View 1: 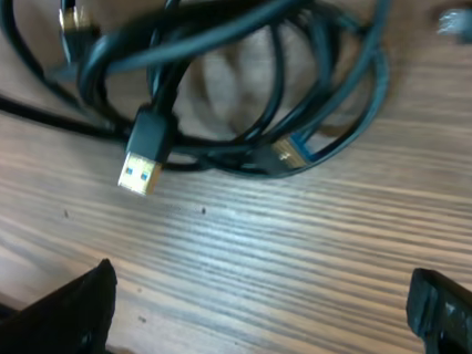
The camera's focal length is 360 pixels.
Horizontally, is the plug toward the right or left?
Left

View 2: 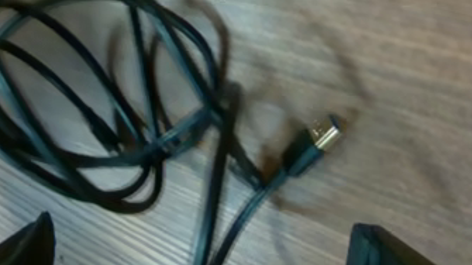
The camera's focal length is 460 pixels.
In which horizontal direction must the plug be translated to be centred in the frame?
Left

